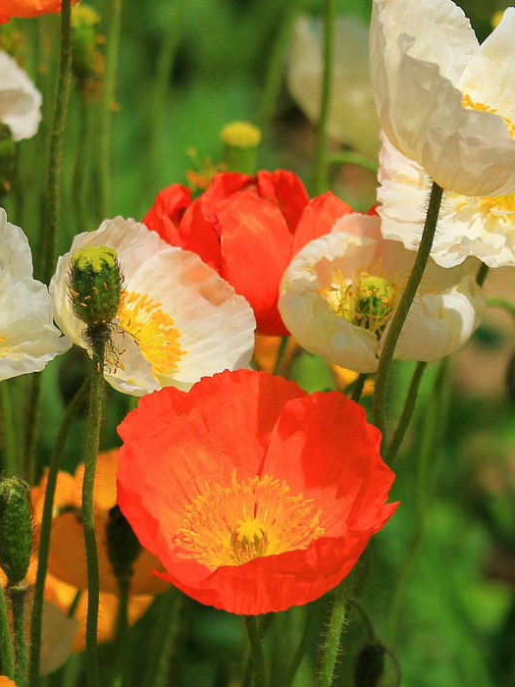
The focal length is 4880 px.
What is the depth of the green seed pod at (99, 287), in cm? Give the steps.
Edge pixels: (90, 245), (90, 328)
True size: about 2.2 cm
Size in pixels = 328 - 245 = 83 px
Depth = focal length * true size / size in pixels = 4880 * 2.2 / 83 = 129.3 cm
